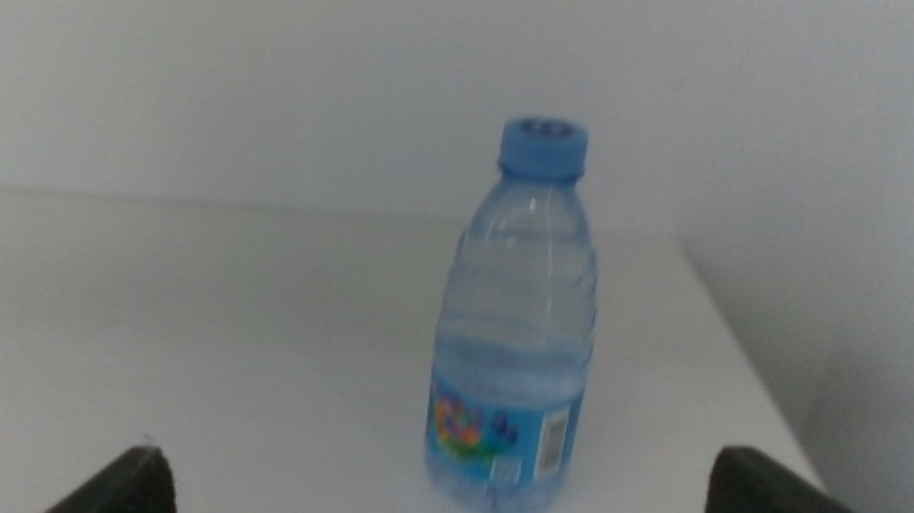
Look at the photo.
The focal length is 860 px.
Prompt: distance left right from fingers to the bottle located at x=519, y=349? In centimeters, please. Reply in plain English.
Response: 4.1 centimeters to the right to line up with the bottle located at x=519, y=349.

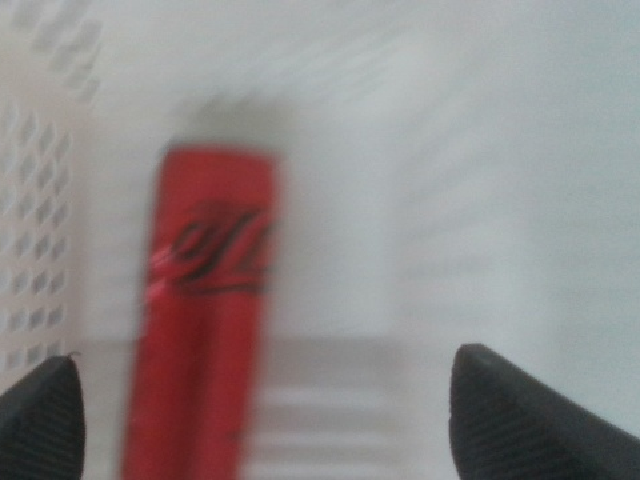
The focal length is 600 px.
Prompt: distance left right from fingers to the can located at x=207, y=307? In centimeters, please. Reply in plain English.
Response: 1.9 centimeters to the left to line up with the can located at x=207, y=307.

